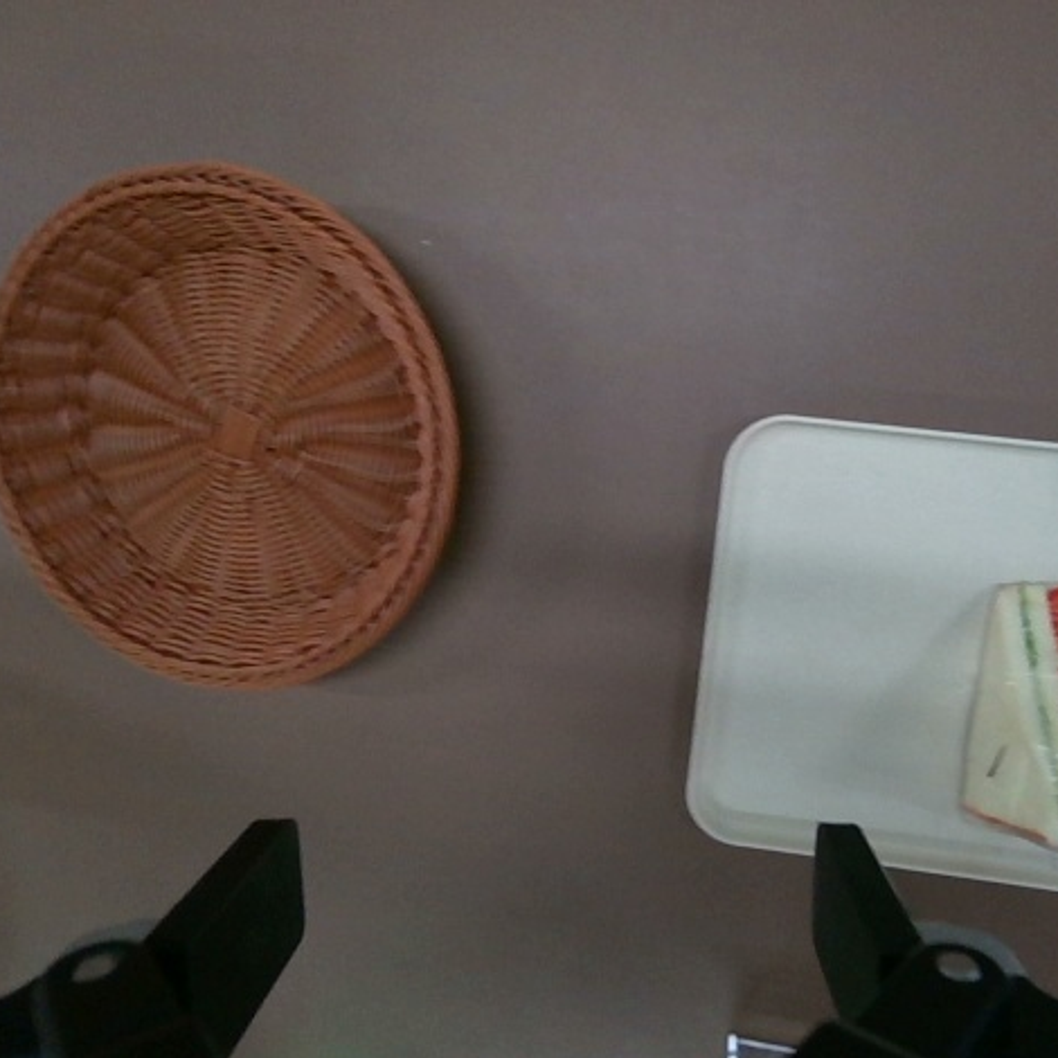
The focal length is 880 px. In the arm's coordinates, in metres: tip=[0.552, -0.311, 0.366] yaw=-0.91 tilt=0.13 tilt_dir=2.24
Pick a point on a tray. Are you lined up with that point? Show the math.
Tray: pixel (872, 539)
Where the gripper would land: (686, 538)
Gap right in the picture ≈ 0.107 m
Gap up in the picture ≈ 0.002 m
Picture right, in the arm's axes = (cos(yaw), sin(yaw)) = (cos(-0.91), sin(-0.91)) = (0.614, -0.790)
Picture up, in the arm's axes = (-sin(yaw), cos(yaw)) = (0.790, 0.614)
Move = gap right × picture right + gap up × picture up = 0.107 × (0.614, -0.790) + 0.002 × (0.790, 0.614) = (0.067, -0.083) m
Target = tip + move = (0.552, -0.311) + (0.067, -0.083) = (0.619, -0.394) m
Distance to move = √(0.067² + (-0.083)²) = 0.107 m
Lined up (within 0.02 m)? 0.107 ≥ 0.02, so no
